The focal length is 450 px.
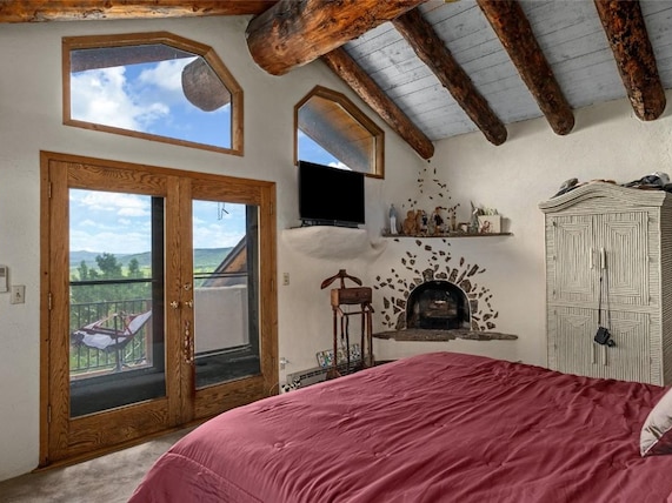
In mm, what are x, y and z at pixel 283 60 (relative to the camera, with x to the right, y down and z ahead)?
(-437, -1576, 3719)

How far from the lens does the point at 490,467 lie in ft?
4.34

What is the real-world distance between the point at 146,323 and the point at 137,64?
190 centimetres

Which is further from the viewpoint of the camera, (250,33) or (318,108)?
(318,108)

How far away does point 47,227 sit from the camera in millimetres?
2814

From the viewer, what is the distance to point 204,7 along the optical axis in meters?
3.22

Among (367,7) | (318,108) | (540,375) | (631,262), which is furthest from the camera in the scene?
(318,108)

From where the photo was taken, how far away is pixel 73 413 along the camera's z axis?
9.58 ft

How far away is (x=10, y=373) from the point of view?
8.71 ft

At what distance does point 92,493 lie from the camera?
2448 millimetres

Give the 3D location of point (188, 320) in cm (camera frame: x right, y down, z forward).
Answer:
(-113, 53, 345)

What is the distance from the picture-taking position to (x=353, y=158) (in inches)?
192

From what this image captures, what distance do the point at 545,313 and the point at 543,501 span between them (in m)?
3.57

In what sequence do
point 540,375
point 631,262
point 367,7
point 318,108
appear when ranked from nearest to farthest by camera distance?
point 540,375 < point 367,7 < point 631,262 < point 318,108

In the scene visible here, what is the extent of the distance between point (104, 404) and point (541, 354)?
3.90 m

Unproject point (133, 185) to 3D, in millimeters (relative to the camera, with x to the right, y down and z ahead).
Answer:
(-1433, -470, 3179)

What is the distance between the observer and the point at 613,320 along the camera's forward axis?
363 cm

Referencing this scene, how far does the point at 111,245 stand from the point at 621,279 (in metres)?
3.84

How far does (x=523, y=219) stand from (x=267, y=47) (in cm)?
295

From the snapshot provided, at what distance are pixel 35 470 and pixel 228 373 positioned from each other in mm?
1421

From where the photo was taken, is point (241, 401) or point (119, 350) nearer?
point (119, 350)

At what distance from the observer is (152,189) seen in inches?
129
